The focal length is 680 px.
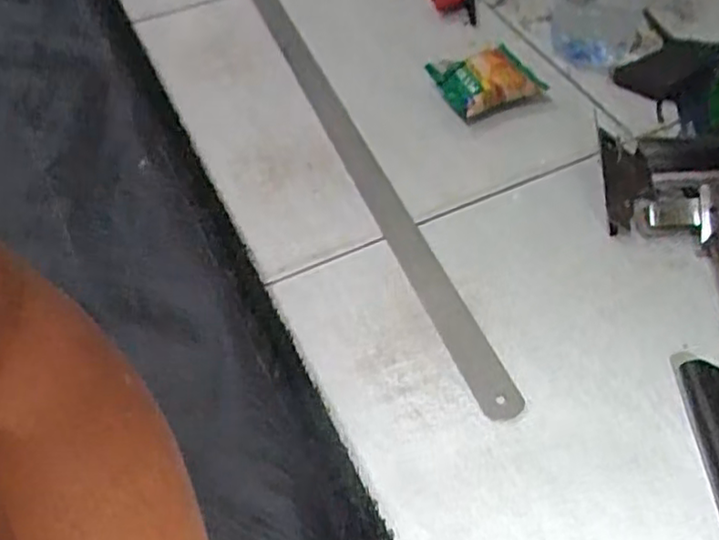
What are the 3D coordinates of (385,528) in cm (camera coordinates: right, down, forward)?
(1.5, 15.6, 41.1)

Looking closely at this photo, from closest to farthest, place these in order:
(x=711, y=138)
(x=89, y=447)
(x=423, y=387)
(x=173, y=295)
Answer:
(x=89, y=447)
(x=423, y=387)
(x=173, y=295)
(x=711, y=138)

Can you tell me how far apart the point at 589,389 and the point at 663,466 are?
0.219 ft

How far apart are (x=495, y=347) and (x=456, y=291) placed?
0.058m

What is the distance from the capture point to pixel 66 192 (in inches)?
25.52

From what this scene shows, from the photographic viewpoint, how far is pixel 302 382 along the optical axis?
1.562 ft

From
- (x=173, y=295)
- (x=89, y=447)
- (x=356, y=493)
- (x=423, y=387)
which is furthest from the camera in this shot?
(x=173, y=295)

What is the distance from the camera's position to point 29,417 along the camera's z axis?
19.1 centimetres

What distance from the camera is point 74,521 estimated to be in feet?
0.617

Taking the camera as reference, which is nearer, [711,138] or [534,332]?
[534,332]

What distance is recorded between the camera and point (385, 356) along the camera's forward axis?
0.499 meters

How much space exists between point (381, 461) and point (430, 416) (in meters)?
0.048

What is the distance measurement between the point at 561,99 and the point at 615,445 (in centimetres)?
32.8

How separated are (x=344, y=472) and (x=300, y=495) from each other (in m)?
0.030

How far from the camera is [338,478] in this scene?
1.386 feet

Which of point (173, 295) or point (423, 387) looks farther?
point (173, 295)

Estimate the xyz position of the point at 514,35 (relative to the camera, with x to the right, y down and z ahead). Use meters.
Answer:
(0.162, -0.245, 0.714)

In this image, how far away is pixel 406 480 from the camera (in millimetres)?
447

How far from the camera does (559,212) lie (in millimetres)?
568

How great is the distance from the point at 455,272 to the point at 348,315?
96mm

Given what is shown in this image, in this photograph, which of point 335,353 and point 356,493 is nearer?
point 356,493

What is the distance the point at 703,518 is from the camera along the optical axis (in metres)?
0.430

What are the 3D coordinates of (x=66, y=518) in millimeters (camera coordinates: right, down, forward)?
(-80, 68, 187)
